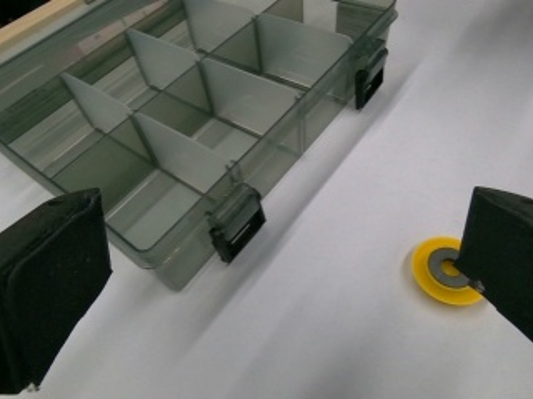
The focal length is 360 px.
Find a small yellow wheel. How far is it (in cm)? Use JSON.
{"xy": [440, 280], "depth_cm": 14.1}
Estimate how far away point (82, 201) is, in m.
0.08
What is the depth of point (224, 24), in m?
0.23
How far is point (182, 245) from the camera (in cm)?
13.7
